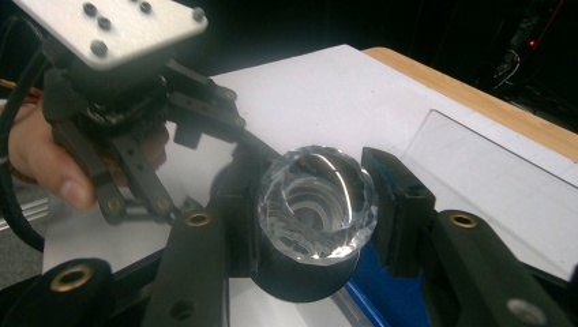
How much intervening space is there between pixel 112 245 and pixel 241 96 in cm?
25.7

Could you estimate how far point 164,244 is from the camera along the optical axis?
24.3 cm

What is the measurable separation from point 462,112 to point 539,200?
237 millimetres

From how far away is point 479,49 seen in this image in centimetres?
129.0

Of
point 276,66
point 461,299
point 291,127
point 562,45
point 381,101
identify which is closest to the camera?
point 461,299

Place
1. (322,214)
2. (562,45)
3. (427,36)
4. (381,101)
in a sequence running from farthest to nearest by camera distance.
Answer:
1. (562,45)
2. (427,36)
3. (381,101)
4. (322,214)

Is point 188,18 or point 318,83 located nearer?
point 188,18

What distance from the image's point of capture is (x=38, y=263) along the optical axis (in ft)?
3.120

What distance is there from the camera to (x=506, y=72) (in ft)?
5.163

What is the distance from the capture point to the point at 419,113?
0.391 meters

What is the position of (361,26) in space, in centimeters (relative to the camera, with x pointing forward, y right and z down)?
(123.9, 30.9, -57.5)

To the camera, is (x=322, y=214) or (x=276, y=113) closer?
(x=322, y=214)

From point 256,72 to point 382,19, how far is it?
3.634 feet

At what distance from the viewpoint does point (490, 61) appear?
1.546 metres

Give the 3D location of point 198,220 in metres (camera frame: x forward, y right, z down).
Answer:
(0.073, -0.022, 0.014)

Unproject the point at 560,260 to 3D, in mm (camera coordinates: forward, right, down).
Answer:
(232, 214, 77)

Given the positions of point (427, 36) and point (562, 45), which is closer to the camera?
point (427, 36)

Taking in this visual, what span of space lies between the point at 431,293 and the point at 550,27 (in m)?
2.069

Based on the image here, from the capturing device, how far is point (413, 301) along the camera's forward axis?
0.636 ft

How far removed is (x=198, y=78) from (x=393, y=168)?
14.8 centimetres

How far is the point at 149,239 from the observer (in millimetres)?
247

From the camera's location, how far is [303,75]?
472 mm

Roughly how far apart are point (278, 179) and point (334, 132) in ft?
0.917
